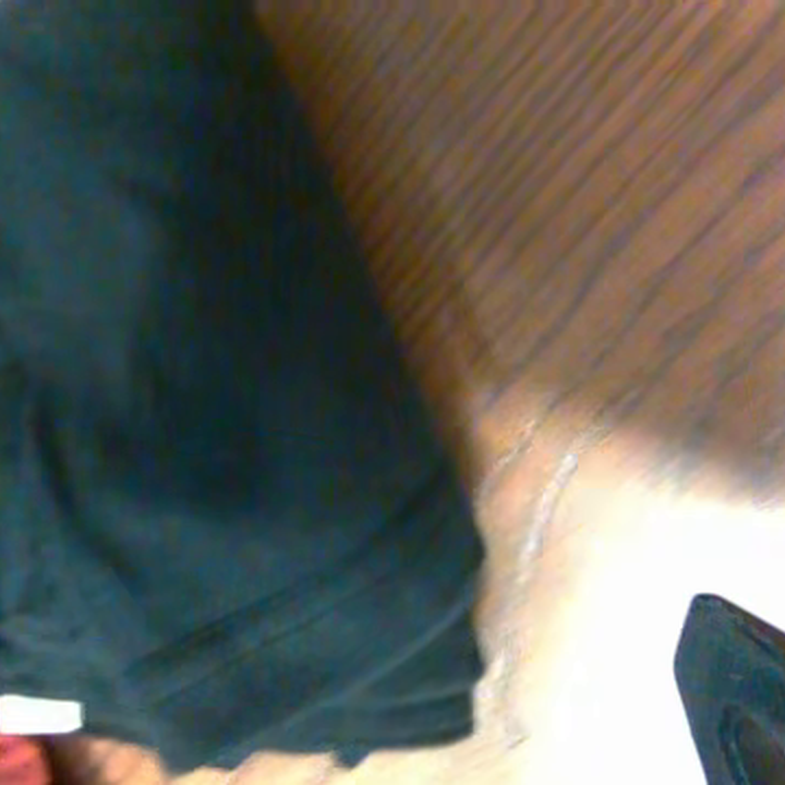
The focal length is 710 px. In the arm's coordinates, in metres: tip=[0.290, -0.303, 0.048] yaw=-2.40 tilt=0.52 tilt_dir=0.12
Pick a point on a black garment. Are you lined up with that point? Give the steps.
Black garment: pixel (59, 319)
Going straight down, the gripper lands at: (391, 579)
Error right in the image: about -0.058 m
Error up in the image: about 0.042 m
Image right, in the arm's axes = (cos(yaw), sin(yaw)) = (cos(-2.40), sin(-2.40)) = (-0.737, -0.675)
Image up, in the arm's axes = (-sin(yaw), cos(yaw)) = (0.675, -0.737)
Move = error right * image right + error up * image up = -0.058 * (-0.737, -0.675) + 0.042 * (0.675, -0.737) = (0.071, 0.008) m
New position = tip + move = (0.290, -0.303) + (0.071, 0.008) = (0.361, -0.295) m
Length of the move = sqrt(0.071^2 + 0.008^2) = 0.071 m
Lined up (within 0.02 m)? 0.071 >= 0.02, so no
